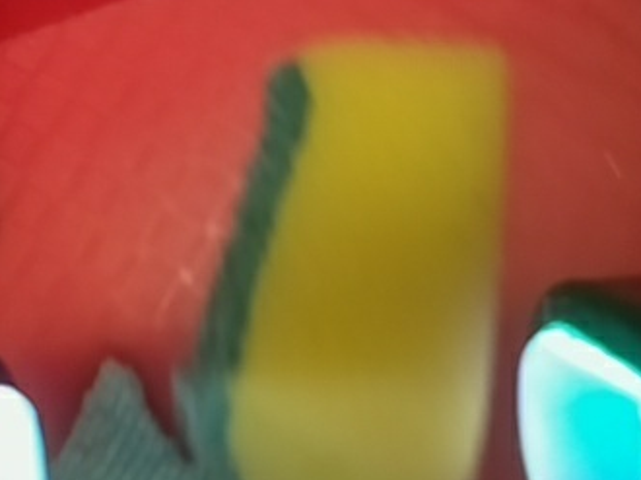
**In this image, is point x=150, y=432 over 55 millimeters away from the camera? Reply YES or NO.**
YES

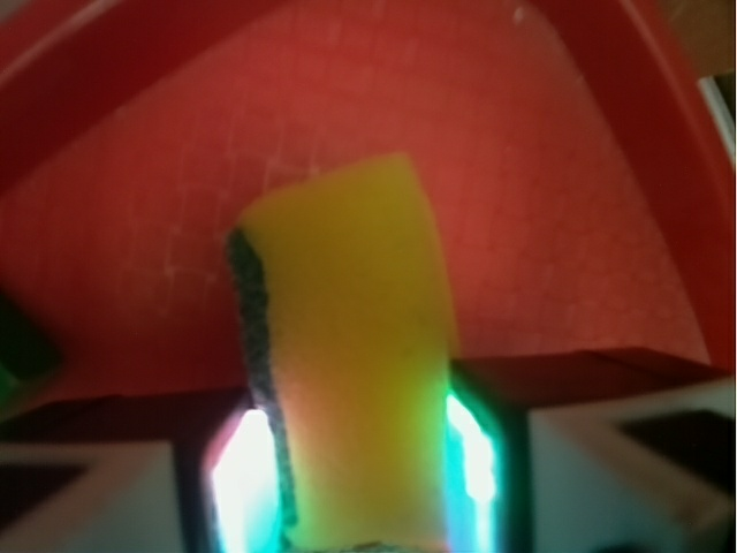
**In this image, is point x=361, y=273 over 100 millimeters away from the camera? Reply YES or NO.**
NO

